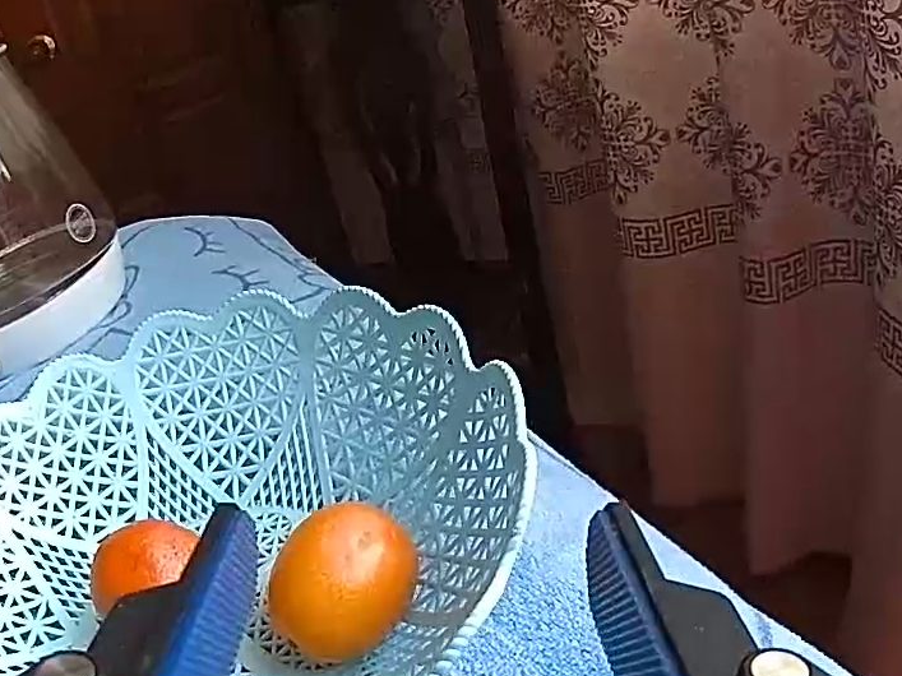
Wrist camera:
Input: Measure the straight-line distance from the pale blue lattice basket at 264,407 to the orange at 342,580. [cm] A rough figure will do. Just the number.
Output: 11
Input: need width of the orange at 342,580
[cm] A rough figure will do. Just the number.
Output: 4
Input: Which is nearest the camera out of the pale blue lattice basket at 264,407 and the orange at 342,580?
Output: orange
